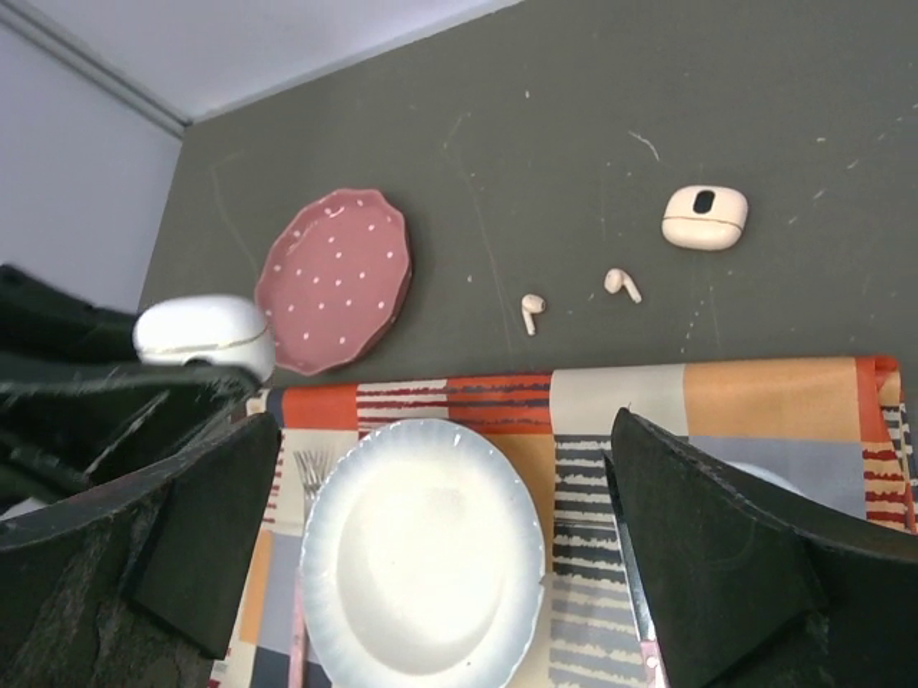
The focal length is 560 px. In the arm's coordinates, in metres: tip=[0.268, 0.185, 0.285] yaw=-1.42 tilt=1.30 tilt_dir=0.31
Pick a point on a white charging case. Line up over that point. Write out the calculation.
White charging case: pixel (221, 330)
Where the gripper would land: (654, 515)
Offset right in the picture: about -0.110 m
Offset up in the picture: about 0.055 m
Picture right, in the arm's axes = (cos(yaw), sin(yaw)) = (cos(-1.42), sin(-1.42)) = (0.150, -0.989)
Picture up, in the arm's axes = (-sin(yaw), cos(yaw)) = (0.989, 0.150)
Move = offset right * picture right + offset up * picture up = -0.110 * (0.150, -0.989) + 0.055 * (0.989, 0.150) = (0.038, 0.117) m
Target = tip + move = (0.268, 0.185) + (0.038, 0.117) = (0.306, 0.302) m
Distance to move = sqrt(0.038^2 + 0.117^2) = 0.123 m
Lined up already (within 0.02 m)? 0.123 >= 0.02, so no
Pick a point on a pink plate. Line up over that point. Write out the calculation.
Pink plate: pixel (336, 275)
Where the gripper would land: (654, 515)
Offset right in the picture: about -0.276 m
Offset up in the picture: about 0.246 m
Picture right, in the arm's axes = (cos(yaw), sin(yaw)) = (cos(-1.42), sin(-1.42)) = (0.150, -0.989)
Picture up, in the arm's axes = (-sin(yaw), cos(yaw)) = (0.989, 0.150)
Move = offset right * picture right + offset up * picture up = -0.276 * (0.150, -0.989) + 0.246 * (0.989, 0.150) = (0.202, 0.310) m
Target = tip + move = (0.268, 0.185) + (0.202, 0.310) = (0.470, 0.495) m
Distance to move = sqrt(0.202^2 + 0.310^2) = 0.370 m
Lined up already (within 0.02 m)? 0.370 >= 0.02, so no
